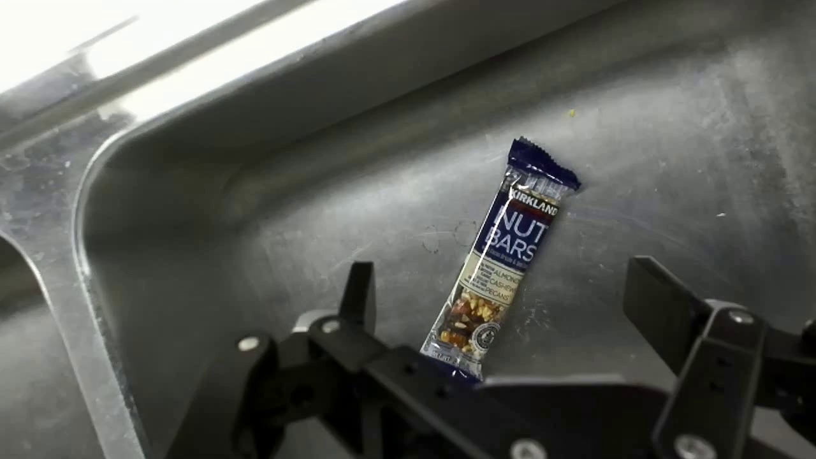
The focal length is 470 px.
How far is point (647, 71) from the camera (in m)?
0.271
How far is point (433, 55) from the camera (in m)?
0.230
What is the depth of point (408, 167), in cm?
30.5
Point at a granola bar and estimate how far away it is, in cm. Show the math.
Location: (498, 268)
Endpoints: (456, 366), (550, 156)
Size in pixels = √((550 - 456)² + (366 - 156)²) = 230 px
True size ≈ 14.7 cm
Distance from the camera = focal length · true size / size in pixels = 470 · 14.7 / 230 = 30.0 cm
